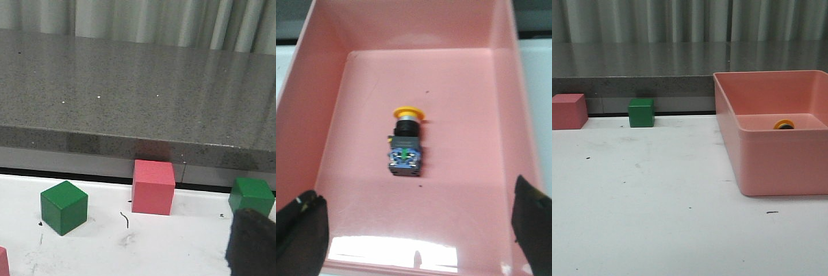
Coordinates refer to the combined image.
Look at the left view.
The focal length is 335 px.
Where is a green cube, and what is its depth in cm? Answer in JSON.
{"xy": [63, 206], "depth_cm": 44.8}
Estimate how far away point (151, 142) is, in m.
0.53
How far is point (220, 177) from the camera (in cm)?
56.6
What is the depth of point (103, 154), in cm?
55.2
